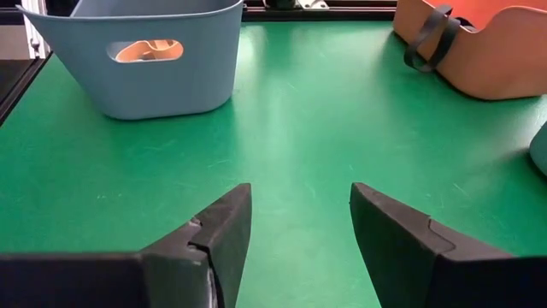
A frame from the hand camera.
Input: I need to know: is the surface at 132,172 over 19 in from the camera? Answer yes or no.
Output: no
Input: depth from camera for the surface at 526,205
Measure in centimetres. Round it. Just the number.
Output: 26
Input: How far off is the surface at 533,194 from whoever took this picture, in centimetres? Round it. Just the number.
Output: 27
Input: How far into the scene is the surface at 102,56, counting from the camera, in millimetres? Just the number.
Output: 235
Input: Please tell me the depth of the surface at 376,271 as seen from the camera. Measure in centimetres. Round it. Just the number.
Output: 9
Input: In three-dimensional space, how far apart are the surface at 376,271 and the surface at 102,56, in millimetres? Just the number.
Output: 260
